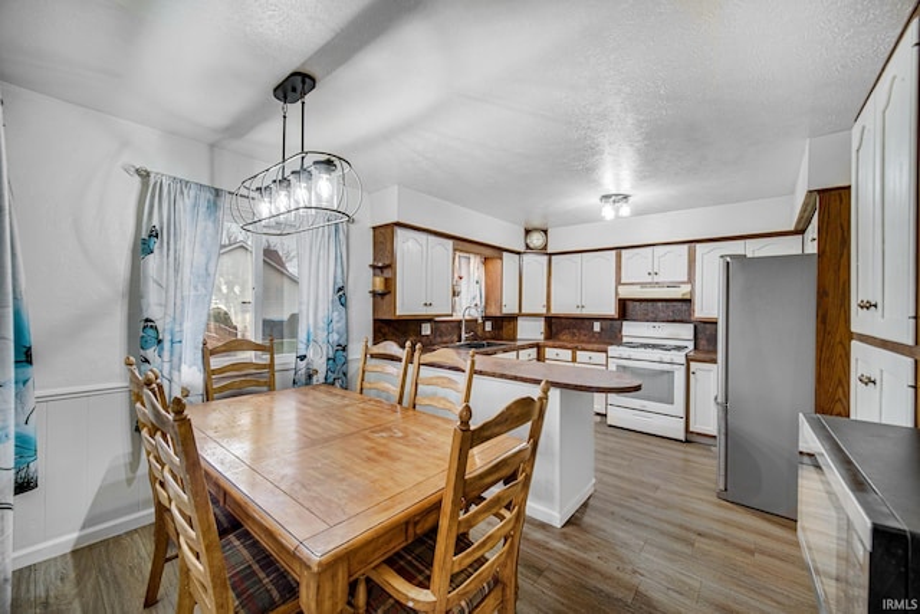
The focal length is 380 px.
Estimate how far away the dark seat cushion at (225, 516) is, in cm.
151.6
